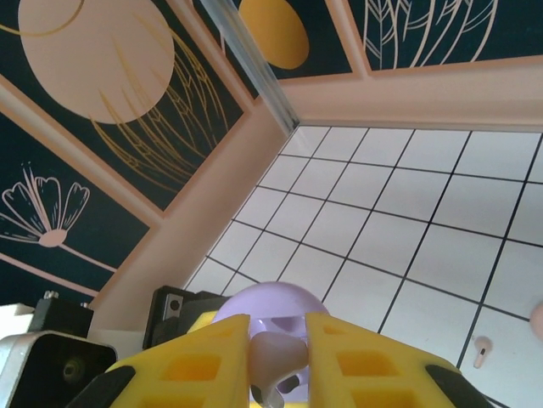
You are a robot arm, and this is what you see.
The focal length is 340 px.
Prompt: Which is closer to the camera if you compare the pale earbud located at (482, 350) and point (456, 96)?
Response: pale earbud located at (482, 350)

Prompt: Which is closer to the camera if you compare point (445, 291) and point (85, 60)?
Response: point (445, 291)

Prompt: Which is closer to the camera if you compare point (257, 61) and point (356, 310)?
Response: point (356, 310)

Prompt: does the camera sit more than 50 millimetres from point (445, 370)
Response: yes

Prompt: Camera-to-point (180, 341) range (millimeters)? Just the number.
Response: 74

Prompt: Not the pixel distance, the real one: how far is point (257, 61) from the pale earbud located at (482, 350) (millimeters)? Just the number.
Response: 703

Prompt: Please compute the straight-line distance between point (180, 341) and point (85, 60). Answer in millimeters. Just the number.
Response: 640

